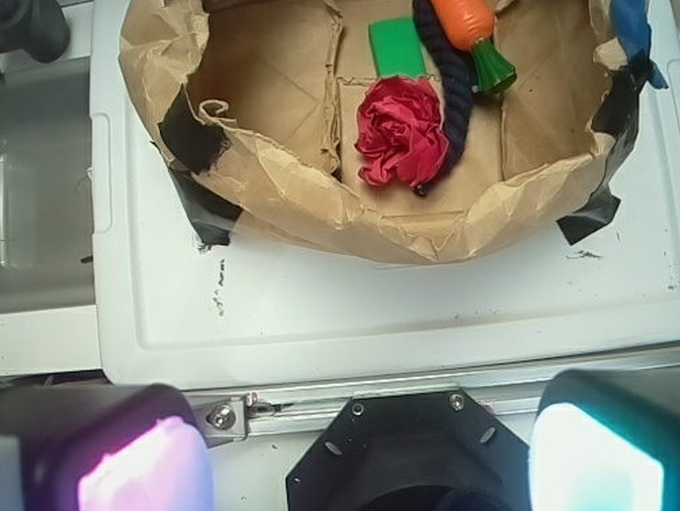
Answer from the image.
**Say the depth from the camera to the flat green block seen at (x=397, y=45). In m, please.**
0.280

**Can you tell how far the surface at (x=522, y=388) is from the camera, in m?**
0.274

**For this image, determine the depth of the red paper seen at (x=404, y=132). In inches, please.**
9.3

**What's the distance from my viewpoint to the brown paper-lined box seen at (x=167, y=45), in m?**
0.193

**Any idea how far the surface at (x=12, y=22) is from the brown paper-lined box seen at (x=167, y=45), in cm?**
19.2

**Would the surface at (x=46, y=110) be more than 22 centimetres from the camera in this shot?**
Yes.

